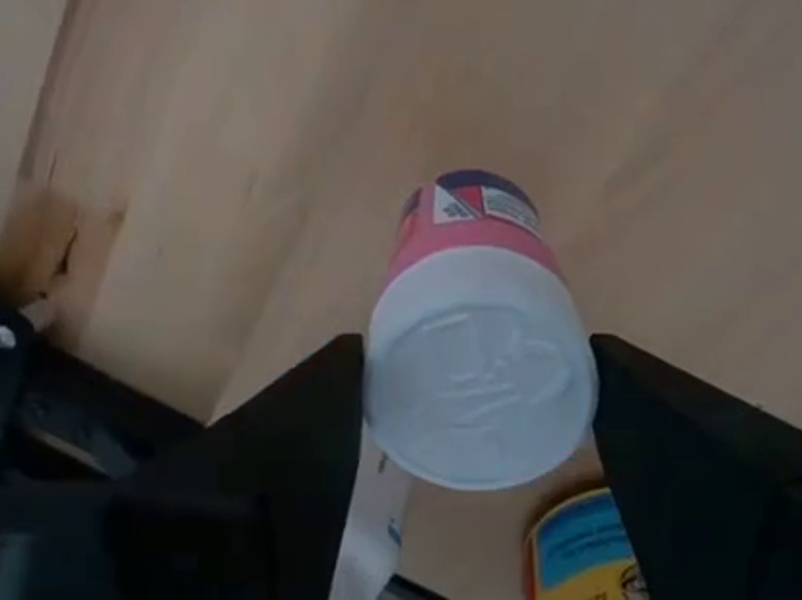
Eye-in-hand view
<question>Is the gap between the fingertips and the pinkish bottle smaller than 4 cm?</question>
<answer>yes</answer>
